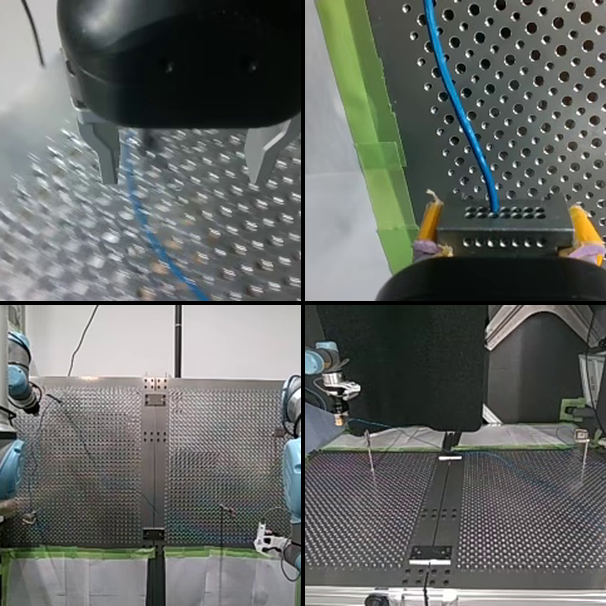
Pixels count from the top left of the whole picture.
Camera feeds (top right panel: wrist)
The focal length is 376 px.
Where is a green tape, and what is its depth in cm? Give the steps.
Location: (368, 125)
Edges: (353, 137), (396, 125)
Span in pixels = sqrt((396 - 353)^2 + (137 - 125)^2) = 45 px
True span: about 3.9 cm
Distance = focal length * true span / span in pixels = 376 * 3.9 / 45 = 32.6 cm
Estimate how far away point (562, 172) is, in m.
0.329
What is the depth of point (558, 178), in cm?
33.2
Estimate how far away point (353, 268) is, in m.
0.390
